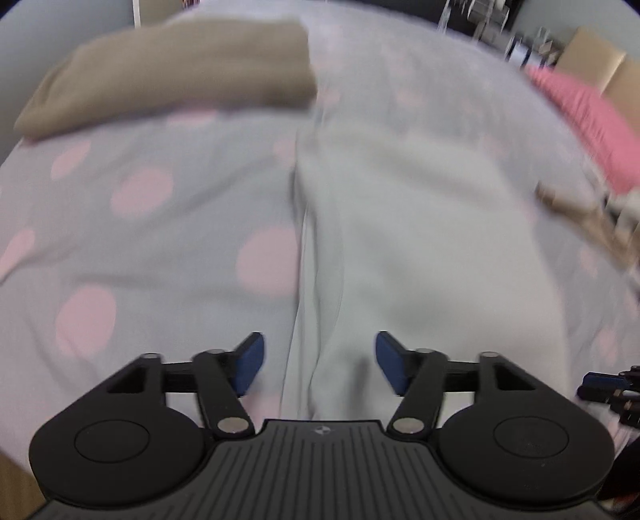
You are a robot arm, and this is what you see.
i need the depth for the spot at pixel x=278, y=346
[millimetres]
218 mm
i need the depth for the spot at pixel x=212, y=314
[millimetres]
220 mm
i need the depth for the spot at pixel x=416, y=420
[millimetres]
62 mm
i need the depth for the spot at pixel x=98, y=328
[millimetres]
194 mm
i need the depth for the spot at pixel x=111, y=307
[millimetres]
205 mm
